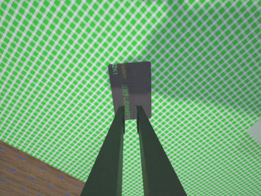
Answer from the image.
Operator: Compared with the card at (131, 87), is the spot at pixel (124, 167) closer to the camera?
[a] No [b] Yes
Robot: [a]
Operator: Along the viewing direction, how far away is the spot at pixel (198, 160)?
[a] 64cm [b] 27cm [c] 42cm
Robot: [b]
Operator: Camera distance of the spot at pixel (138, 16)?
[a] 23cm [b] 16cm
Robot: [b]
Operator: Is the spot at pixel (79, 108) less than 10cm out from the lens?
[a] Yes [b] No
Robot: [b]
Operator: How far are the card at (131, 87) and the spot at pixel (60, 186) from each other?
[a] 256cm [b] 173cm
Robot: [b]
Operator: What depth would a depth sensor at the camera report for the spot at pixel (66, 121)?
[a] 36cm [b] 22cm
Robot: [b]
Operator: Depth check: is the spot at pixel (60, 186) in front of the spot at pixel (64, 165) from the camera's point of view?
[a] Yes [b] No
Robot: [b]
